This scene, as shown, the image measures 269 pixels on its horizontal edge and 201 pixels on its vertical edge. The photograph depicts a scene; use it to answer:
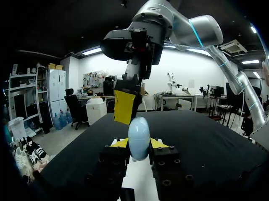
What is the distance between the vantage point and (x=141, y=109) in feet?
10.382

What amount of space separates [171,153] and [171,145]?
0.209m

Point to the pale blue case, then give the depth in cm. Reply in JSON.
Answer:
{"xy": [139, 136], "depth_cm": 8.7}

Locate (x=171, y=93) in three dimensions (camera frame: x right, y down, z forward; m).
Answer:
(0.852, -0.331, 2.355)

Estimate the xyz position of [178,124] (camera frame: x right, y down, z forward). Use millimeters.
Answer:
(185, 93, 407)

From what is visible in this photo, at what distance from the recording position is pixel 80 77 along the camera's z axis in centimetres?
301.9

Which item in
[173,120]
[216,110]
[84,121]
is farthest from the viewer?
[216,110]

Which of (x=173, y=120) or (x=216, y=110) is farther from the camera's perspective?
(x=216, y=110)

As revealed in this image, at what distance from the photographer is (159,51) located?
11.4 centimetres

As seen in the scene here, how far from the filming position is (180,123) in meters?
0.419

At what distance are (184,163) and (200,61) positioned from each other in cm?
396.6

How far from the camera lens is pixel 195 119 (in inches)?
17.41

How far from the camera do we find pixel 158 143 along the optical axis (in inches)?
3.57

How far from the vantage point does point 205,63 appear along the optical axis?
2691mm

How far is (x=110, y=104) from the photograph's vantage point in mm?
2794

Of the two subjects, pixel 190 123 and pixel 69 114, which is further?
pixel 69 114

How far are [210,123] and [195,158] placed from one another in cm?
29.8

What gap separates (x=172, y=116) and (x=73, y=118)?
2.566 metres
